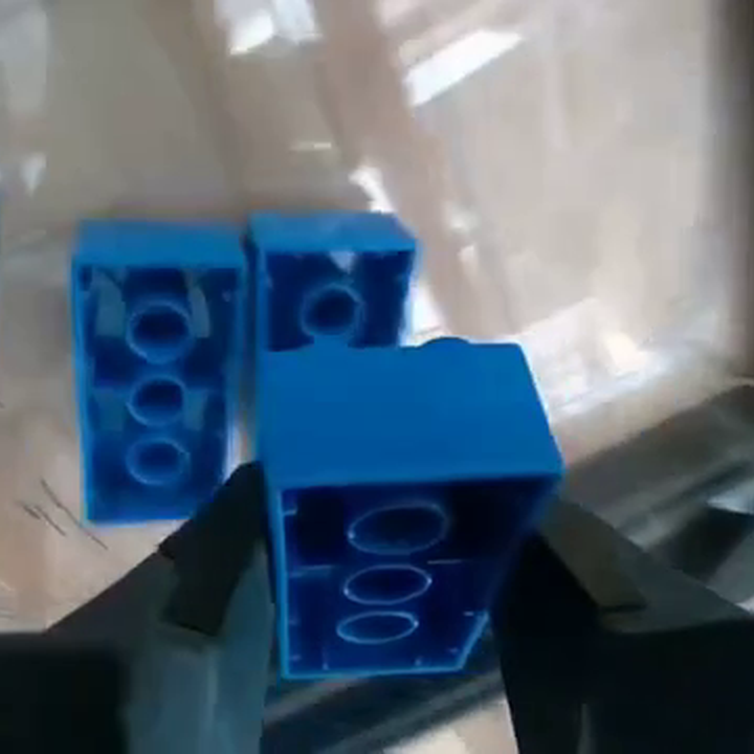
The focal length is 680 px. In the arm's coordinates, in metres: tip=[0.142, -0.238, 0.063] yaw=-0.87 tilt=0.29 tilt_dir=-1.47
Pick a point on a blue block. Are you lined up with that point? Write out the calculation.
Blue block: pixel (396, 503)
Going straight down, the gripper lands at: (356, 493)
Offset right in the picture: about -0.005 m, after correcting for the viewing angle (in raw pixels, the point is right of the landing spot)
Offset up in the picture: about 0.020 m
Picture right, in the arm's axes = (cos(yaw), sin(yaw)) = (cos(-0.87), sin(-0.87)) = (0.645, -0.764)
Picture up, in the arm's axes = (-sin(yaw), cos(yaw)) = (0.764, 0.645)
Move = offset right * picture right + offset up * picture up = -0.005 * (0.645, -0.764) + 0.020 * (0.764, 0.645) = (0.012, 0.017) m
Target = tip + move = (0.142, -0.238) + (0.012, 0.017) = (0.154, -0.221) m
Length of the move = sqrt(0.012^2 + 0.017^2) = 0.021 m
Lined up (within 0.02 m)? 0.021 >= 0.02, so no
